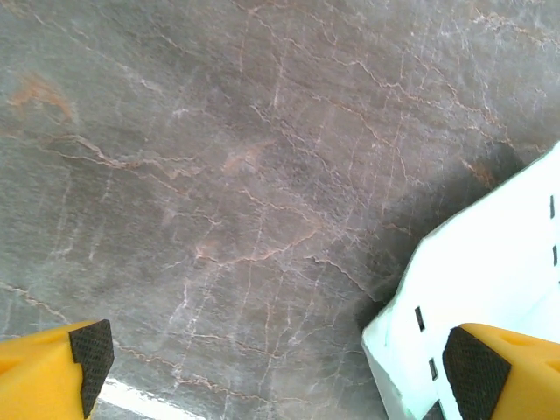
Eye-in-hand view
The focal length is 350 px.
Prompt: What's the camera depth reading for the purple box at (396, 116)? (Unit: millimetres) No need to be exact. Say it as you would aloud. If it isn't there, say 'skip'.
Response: skip

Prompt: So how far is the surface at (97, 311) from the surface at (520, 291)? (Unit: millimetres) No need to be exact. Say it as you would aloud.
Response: two hundred eighty-two millimetres

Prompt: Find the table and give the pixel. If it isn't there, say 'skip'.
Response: (219, 175)

